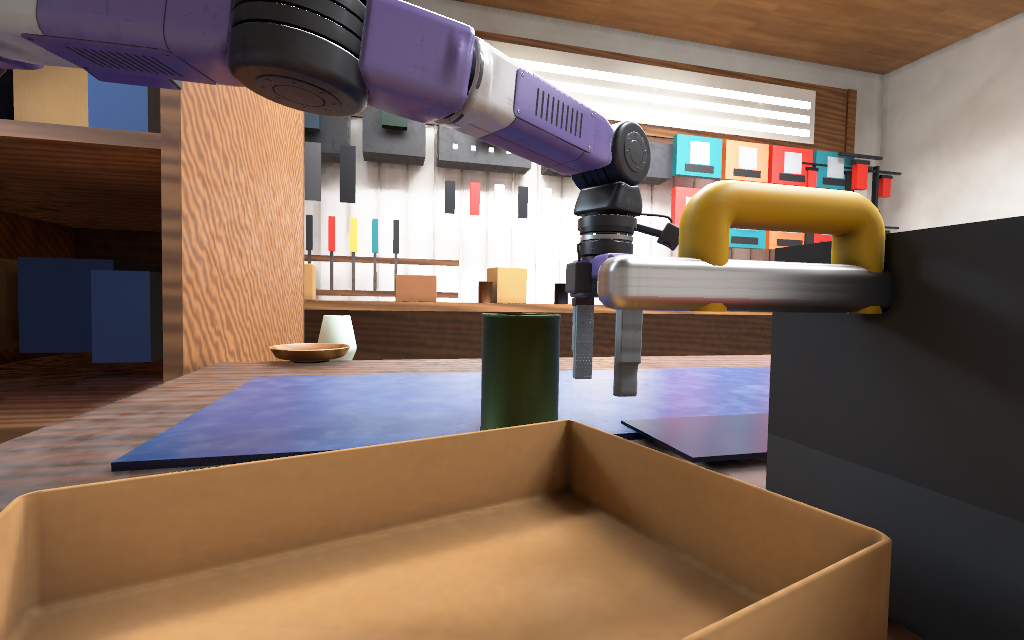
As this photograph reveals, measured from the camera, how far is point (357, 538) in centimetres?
29.9

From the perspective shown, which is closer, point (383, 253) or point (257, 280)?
point (257, 280)

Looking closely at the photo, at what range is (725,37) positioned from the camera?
167.74 inches

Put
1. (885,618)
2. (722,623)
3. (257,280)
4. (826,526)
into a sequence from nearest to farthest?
(722,623) < (885,618) < (826,526) < (257,280)

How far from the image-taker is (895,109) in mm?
4783

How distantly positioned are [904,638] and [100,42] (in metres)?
0.620

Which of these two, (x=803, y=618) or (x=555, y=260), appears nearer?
(x=803, y=618)

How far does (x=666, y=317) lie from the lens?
3.773 metres

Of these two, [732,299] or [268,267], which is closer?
[732,299]

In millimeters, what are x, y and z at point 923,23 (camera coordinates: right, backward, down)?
(3421, -4000, -2465)

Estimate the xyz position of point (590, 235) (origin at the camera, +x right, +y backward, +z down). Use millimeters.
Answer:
(91, -556, -98)

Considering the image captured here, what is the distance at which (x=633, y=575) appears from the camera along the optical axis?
26.5cm

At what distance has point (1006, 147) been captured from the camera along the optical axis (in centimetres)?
392.1

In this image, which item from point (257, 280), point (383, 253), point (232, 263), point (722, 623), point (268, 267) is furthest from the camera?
point (383, 253)

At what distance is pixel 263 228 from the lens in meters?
1.584

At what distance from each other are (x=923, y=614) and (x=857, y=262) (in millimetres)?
166

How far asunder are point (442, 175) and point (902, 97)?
460.8 centimetres

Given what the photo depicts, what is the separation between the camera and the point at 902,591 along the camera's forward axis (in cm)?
23.2

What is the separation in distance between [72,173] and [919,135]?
614.8 cm

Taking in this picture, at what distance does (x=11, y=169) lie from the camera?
1.122 m

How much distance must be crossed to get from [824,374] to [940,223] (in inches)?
221.43

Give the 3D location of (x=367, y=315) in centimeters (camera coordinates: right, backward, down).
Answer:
(-96.5, -321.2, -3.0)

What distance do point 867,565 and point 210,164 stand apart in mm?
1324
